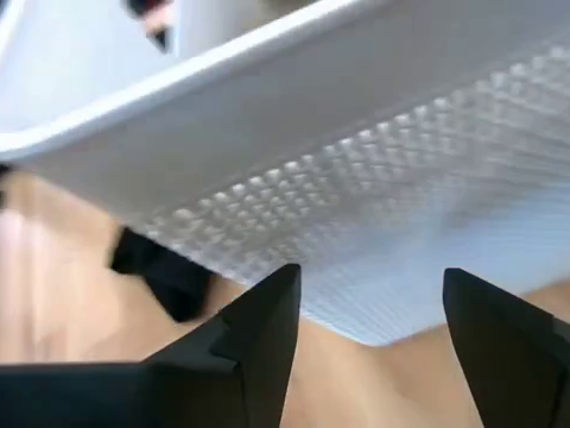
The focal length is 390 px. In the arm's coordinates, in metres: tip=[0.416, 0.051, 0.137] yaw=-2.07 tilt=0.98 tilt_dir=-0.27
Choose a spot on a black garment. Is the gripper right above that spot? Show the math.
Black garment: at (176, 278)
Going straight down, the gripper lands at: (436, 378)
Gap right in the image: about -0.185 m
Gap up in the image: about 0.079 m
Image right, in the arm's axes = (cos(yaw), sin(yaw)) = (cos(-2.07), sin(-2.07)) = (-0.479, -0.878)
Image up, in the arm's axes = (-sin(yaw), cos(yaw)) = (0.878, -0.479)
Move = gap right * image right + gap up * image up = -0.185 * (-0.479, -0.878) + 0.079 * (0.878, -0.479) = (0.158, 0.125) m
Goal = tip + move = (0.416, 0.051) + (0.158, 0.125) = (0.574, 0.176) m
Length of the move = sqrt(0.158^2 + 0.125^2) = 0.201 m
Lined up (within 0.02 m)? 0.201 >= 0.02, so no
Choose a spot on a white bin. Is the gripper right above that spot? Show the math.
White bin: at (400, 138)
Going straight down, the gripper lands at: (436, 378)
Gap right in the image: about 0.016 m (measured in the arm's xy plane; from this camera angle, the point appears left of the landing spot)
Gap up in the image: about 0.025 m
Image right, in the arm's axes = (cos(yaw), sin(yaw)) = (cos(-2.07), sin(-2.07)) = (-0.479, -0.878)
Image up, in the arm's axes = (-sin(yaw), cos(yaw)) = (0.878, -0.479)
Move = gap right * image right + gap up * image up = 0.016 * (-0.479, -0.878) + 0.025 * (0.878, -0.479) = (0.014, -0.026) m
Goal = tip + move = (0.416, 0.051) + (0.014, -0.026) = (0.430, 0.025) m
Length of the move = sqrt(0.014^2 + (-0.026)^2) = 0.030 m
Lined up (within 0.02 m)? 0.030 >= 0.02, so no
